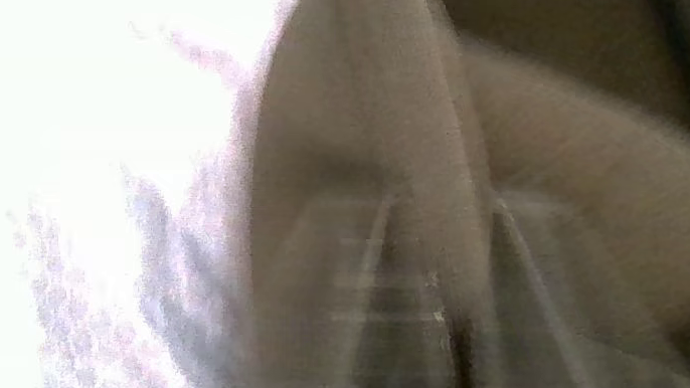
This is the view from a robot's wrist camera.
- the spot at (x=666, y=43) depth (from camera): 0.175 m
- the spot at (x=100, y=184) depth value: 0.187 m
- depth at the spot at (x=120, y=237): 0.181 m
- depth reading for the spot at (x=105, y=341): 0.170 m
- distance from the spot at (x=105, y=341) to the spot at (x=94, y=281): 0.017 m
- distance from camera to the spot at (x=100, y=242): 0.180 m
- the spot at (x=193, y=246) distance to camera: 0.181 m
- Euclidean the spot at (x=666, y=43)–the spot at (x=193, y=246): 0.141 m
